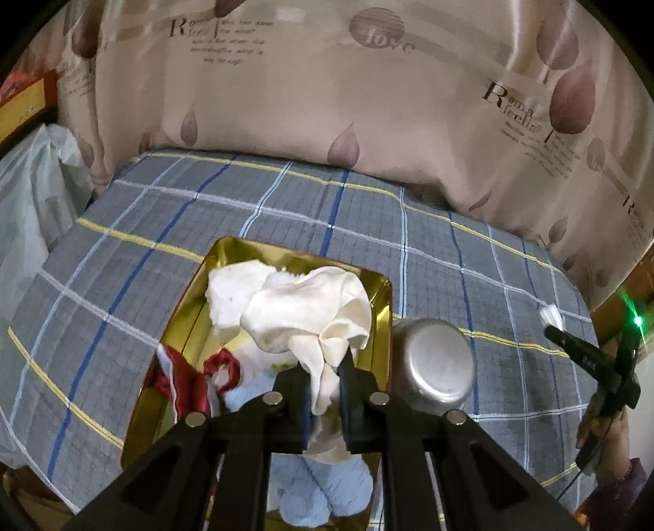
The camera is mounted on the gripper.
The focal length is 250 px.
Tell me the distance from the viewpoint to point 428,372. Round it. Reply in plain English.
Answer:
Point 428,372 appears at a camera distance of 19 centimetres.
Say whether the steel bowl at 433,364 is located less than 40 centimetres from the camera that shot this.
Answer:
Yes.
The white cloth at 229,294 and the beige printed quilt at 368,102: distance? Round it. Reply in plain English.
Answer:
Between the white cloth at 229,294 and the beige printed quilt at 368,102, the distance is 34 centimetres.
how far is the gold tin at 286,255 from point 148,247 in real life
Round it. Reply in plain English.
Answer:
distance from point 148,247 to the gold tin at 286,255 is roughly 19 centimetres
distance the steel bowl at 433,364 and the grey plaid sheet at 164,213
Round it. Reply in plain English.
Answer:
The steel bowl at 433,364 and the grey plaid sheet at 164,213 sit about 38 centimetres from each other.
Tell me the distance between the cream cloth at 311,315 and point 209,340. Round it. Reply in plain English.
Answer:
As the crow flies, the cream cloth at 311,315 to point 209,340 is 14 centimetres.
